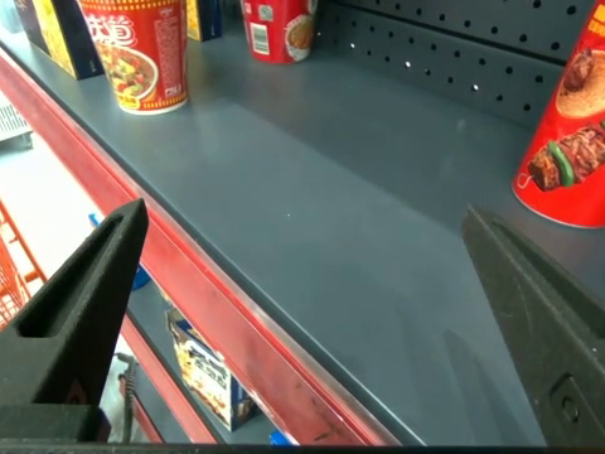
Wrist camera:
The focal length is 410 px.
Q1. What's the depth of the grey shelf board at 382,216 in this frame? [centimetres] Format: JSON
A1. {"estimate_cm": 28.9}

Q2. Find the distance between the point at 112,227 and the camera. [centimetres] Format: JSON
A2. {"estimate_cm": 10.7}

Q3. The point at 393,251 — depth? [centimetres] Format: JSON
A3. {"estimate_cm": 26.6}

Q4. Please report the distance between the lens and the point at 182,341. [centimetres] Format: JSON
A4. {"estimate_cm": 52.1}

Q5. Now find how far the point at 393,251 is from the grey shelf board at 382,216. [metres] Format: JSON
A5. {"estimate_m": 0.033}

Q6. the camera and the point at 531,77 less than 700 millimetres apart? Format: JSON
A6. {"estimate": true}

